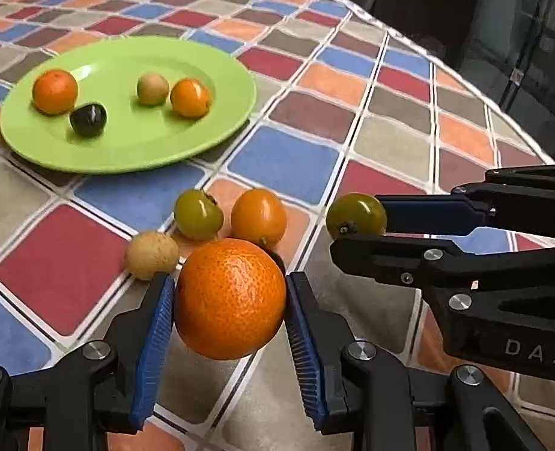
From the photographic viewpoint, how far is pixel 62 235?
0.630ft

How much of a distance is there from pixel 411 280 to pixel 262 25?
0.448 meters

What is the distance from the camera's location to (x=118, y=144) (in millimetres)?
245

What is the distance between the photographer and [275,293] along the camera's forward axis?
0.367 feet

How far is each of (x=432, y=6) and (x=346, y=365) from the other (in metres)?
2.562

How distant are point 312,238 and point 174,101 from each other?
14.8cm

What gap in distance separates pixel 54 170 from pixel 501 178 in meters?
0.277

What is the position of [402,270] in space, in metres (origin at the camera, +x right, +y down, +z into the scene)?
(0.047, 0.017, 0.132)

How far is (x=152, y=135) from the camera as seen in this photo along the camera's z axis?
0.847ft

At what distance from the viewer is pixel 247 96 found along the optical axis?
283mm

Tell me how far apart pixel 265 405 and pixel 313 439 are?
1.10 inches

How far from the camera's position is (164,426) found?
5.50 inches

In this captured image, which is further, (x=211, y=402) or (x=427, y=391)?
(x=211, y=402)

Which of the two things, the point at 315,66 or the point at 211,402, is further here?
the point at 315,66

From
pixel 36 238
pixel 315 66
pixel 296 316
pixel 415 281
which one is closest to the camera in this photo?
pixel 296 316

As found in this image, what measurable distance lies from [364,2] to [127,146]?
59.2cm

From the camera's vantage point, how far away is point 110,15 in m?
0.440

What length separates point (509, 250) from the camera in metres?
0.246

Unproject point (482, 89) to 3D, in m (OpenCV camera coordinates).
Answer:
(0.853, -0.516, 1.264)

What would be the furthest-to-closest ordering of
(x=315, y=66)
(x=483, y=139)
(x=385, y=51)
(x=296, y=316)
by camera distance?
1. (x=385, y=51)
2. (x=315, y=66)
3. (x=483, y=139)
4. (x=296, y=316)

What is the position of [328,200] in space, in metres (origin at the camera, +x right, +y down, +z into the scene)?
(0.035, -0.017, 0.247)

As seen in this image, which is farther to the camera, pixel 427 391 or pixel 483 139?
pixel 483 139

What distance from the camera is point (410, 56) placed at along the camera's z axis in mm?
476
